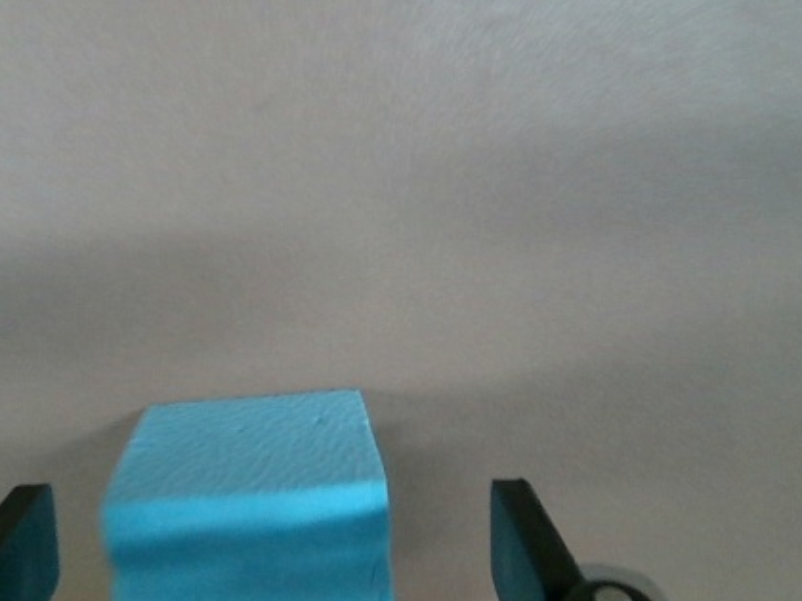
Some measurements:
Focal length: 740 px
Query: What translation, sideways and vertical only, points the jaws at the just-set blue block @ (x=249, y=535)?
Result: left by 5 millimeters, then down by 3 millimeters
